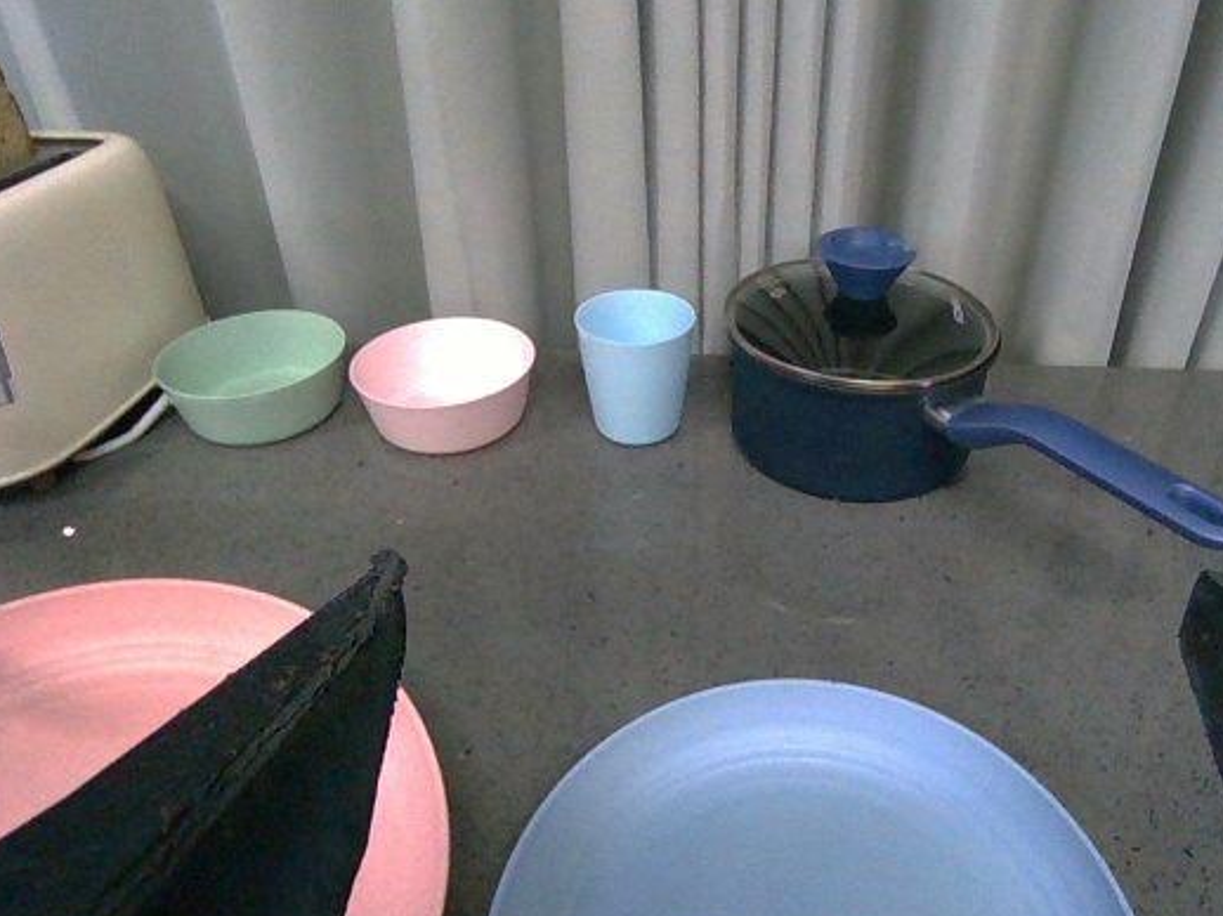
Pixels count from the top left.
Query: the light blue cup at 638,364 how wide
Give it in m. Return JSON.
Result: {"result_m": 0.066}
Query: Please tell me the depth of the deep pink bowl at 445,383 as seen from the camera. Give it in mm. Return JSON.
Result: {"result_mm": 651}
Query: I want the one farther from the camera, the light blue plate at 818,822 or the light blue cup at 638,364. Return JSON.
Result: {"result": "light blue cup"}
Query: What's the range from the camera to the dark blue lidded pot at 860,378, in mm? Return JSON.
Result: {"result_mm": 512}
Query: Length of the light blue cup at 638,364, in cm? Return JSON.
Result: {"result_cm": 10.6}
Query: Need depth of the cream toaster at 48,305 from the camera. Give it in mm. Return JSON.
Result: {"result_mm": 545}
